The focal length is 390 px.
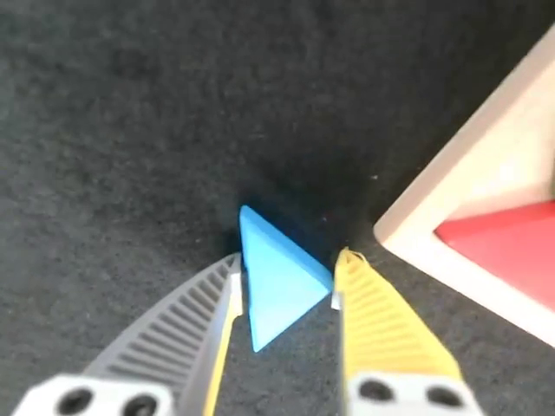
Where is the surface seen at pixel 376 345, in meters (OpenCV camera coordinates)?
(0.024, 0.031, 0.087)

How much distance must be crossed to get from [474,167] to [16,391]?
0.151 metres

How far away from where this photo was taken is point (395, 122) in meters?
0.093

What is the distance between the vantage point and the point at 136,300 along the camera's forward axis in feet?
0.367

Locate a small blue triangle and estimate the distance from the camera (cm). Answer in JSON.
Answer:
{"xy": [279, 286], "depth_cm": 10.9}

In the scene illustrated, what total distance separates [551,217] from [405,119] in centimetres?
4.8

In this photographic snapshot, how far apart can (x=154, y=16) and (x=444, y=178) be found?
0.074 meters

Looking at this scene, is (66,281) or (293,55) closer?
(293,55)

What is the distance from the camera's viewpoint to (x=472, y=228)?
0.104 metres

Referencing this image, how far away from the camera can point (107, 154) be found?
9.2cm

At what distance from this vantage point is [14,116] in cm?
8.6

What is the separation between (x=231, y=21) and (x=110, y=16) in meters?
0.024

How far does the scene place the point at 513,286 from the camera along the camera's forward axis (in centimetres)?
11.3

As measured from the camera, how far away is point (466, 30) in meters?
0.085

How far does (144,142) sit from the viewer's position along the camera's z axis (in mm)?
91

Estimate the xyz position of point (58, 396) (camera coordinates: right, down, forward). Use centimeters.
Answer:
(-3.7, 3.5, 7.1)

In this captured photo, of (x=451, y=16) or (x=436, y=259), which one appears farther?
(x=436, y=259)

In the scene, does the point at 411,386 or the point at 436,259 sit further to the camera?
the point at 436,259
